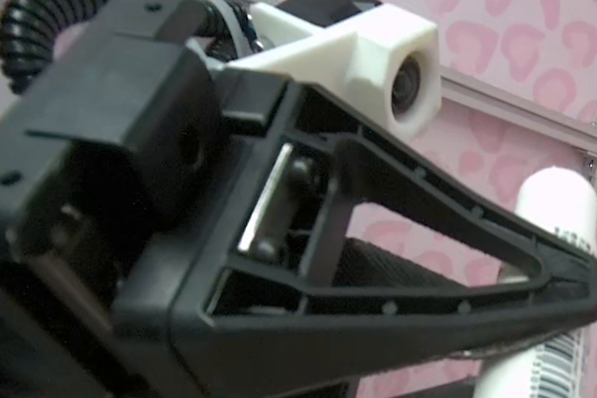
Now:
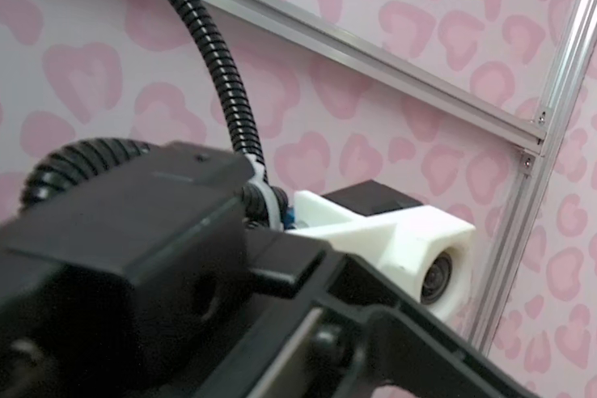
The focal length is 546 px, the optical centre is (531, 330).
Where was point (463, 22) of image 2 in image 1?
[525, 34]
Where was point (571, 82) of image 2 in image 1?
out of view
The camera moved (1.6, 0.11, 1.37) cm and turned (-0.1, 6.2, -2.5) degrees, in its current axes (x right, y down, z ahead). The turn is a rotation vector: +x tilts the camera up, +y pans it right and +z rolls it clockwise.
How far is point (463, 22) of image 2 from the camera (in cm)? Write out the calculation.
Same point in image 1: (525, 34)
Lens distortion: small, but non-square pixels can throw off triangulation
Depth: about 66.3 cm
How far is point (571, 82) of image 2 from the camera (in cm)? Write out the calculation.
Same point in image 1: out of view, so can't triangulate
Depth: about 77.0 cm
